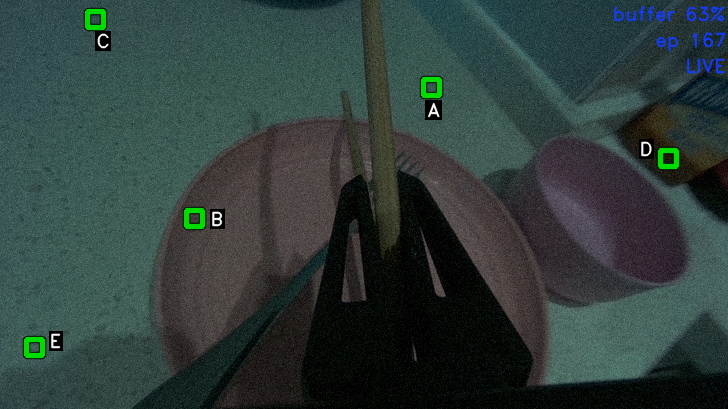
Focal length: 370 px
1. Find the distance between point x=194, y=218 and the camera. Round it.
18 cm
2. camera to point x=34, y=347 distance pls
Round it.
14 cm
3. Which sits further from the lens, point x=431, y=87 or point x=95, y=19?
point x=431, y=87
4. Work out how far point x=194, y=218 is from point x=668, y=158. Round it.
40 cm
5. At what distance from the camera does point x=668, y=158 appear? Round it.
33 cm
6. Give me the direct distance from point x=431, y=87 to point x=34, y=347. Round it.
31 cm
